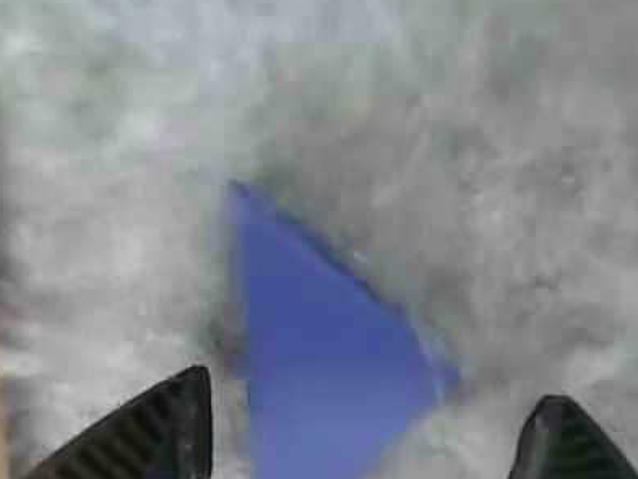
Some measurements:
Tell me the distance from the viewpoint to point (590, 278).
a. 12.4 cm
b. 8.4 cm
a.
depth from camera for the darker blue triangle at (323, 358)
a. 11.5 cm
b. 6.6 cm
a.
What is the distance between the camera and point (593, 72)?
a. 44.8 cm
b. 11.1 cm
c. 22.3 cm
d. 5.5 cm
b.
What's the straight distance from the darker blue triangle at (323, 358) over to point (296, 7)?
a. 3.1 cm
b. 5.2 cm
b.
